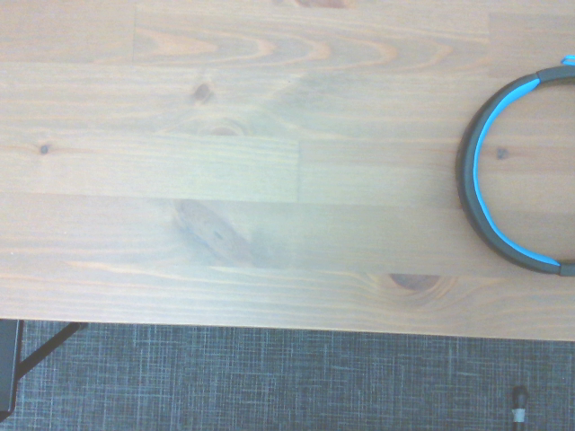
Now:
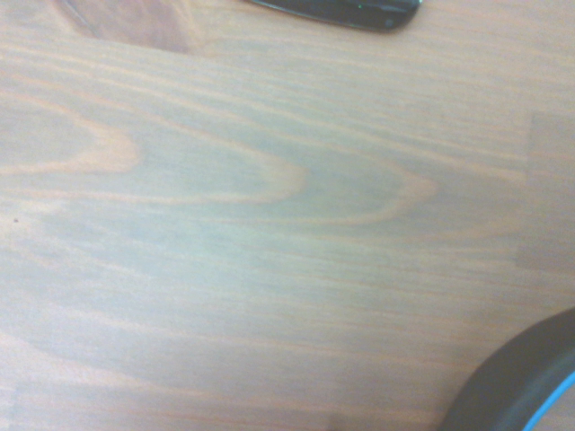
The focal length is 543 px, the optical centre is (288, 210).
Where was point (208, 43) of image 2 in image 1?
out of view
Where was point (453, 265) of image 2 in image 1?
[461, 80]
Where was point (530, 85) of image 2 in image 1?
out of view
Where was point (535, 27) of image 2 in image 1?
out of view
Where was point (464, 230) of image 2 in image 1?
[464, 65]
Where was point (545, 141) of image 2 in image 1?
[497, 22]
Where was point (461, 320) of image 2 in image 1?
[466, 103]
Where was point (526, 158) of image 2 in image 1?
[489, 31]
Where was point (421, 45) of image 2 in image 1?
out of view
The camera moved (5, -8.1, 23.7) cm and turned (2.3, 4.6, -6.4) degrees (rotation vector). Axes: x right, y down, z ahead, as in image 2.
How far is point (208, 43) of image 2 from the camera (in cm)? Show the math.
Same point in image 1: out of view, so can't triangulate
Depth by eye ≈ 16.5 cm
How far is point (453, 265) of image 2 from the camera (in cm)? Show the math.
Same point in image 1: (461, 80)
Lens distortion: small
With the camera's turn undone = (461, 80) rotated by (-2.3, -4.6, 6.4) degrees = (425, 122)
Disparity in y = 122 - 265 = -143 px
Pixels from centre = 122 - 210 = -88 px
Depth = (focal length × move down - pixels from centre × move ahead) / disparity = (543 × (-8.1) - (-88) × 23.7) / (-143) = (-4398.3 - (-2085.6)) / (-143) = -2312.7 / (-143) = 16.2 cm
